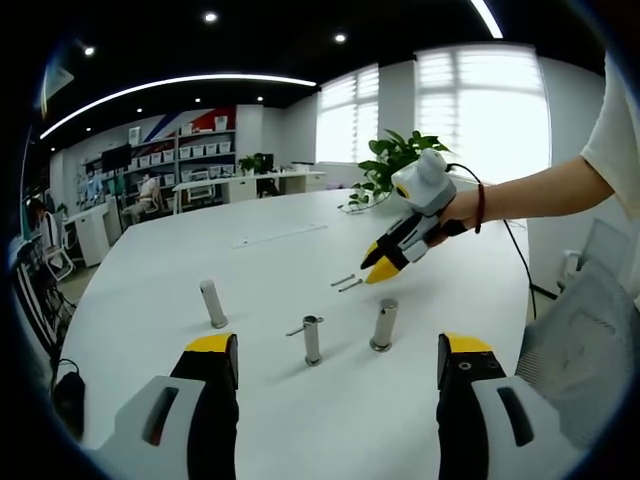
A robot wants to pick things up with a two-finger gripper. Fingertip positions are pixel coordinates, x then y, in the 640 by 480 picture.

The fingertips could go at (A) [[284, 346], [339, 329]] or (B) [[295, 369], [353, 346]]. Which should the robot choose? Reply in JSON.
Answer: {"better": "A", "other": "misses"}

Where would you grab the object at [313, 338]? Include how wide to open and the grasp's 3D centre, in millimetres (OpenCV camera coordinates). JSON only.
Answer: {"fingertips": [[297, 336], [326, 346]], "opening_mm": 33, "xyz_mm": [-23, 97, 194]}

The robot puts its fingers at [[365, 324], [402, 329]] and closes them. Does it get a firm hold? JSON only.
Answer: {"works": true}

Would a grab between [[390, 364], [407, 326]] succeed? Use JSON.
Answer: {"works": false, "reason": "slips"}

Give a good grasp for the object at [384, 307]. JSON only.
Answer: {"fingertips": [[366, 321], [402, 329]]}

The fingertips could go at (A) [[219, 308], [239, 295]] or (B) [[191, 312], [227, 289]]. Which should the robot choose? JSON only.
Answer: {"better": "B", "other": "finger_hits_object"}

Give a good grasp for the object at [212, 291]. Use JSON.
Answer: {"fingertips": [[199, 307], [226, 298]]}

